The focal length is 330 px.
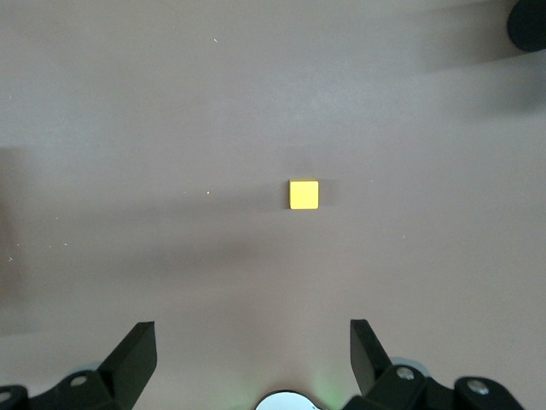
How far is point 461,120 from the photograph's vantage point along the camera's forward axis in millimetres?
603

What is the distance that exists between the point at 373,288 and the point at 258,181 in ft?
1.047

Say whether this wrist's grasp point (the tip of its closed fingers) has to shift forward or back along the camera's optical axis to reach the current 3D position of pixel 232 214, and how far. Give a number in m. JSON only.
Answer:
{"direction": "forward", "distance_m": 0.483}

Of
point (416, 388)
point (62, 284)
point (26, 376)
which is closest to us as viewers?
point (416, 388)

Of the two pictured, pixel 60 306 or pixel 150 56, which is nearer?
pixel 150 56

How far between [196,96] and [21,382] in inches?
29.19

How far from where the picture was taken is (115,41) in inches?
23.05

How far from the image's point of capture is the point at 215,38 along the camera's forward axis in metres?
0.582

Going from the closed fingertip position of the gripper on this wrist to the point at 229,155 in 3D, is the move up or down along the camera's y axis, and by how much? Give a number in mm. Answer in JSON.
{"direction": "up", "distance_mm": 157}

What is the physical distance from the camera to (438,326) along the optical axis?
68.8 cm

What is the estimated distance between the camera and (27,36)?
23.05 inches

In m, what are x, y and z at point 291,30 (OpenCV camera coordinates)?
(0.029, -0.310, 0.578)

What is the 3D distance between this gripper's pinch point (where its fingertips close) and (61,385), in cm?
8.4

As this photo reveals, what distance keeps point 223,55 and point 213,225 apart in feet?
1.040

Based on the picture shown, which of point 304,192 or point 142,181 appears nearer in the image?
point 304,192

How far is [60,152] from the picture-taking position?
0.627m

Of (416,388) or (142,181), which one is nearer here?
(416,388)

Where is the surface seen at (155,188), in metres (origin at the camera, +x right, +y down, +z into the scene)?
(-0.231, -0.035, 0.639)

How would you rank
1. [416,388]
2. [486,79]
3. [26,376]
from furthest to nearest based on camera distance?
1. [26,376]
2. [486,79]
3. [416,388]

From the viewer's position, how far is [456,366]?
0.706 metres

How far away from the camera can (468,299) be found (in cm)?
67.4

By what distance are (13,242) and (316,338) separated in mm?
657

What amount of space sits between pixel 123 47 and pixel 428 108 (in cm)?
56.4

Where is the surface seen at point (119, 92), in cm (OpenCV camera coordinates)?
(-28.7, -20.9, 60.3)

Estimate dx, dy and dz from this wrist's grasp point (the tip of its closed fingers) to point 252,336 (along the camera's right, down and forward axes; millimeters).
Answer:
(-38, 218, 537)

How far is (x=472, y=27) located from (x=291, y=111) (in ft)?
1.132

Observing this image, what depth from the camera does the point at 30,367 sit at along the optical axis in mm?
726
